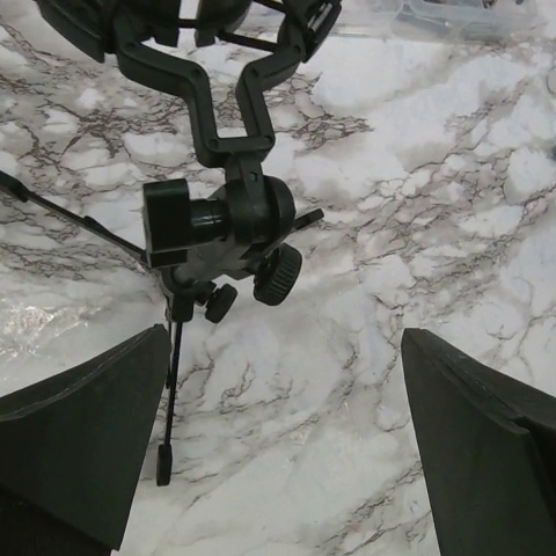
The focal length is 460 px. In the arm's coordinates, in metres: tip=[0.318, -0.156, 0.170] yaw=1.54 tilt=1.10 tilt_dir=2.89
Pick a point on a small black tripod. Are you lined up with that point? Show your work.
Small black tripod: at (231, 234)
Going straight down, the gripper lands at: (203, 352)
Error right in the picture ≈ -0.029 m (measured parallel to the ground, though from here the point appears right of the landing spot)
Error up in the picture ≈ 0.023 m
Picture right, in the arm's axes = (cos(yaw), sin(yaw)) = (cos(1.54), sin(1.54)) = (0.031, 1.000)
Picture up, in the arm's axes = (-sin(yaw), cos(yaw)) = (-1.000, 0.031)
Move = error right × picture right + error up × picture up = -0.029 × (0.031, 1.000) + 0.023 × (-1.000, 0.031) = (-0.024, -0.028) m
Goal = tip + move = (0.318, -0.156) + (-0.024, -0.028) = (0.294, -0.184) m
Length of the move = √((-0.024)² + (-0.028)²) = 0.037 m
Lined up (within 0.02 m)? 0.037 ≥ 0.02, so no
